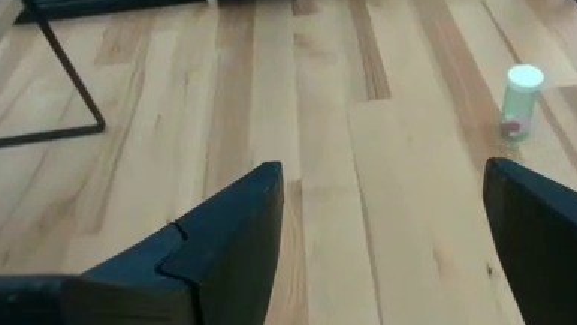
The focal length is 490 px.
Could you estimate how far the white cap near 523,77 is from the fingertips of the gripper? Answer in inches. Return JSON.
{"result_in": 11.5}

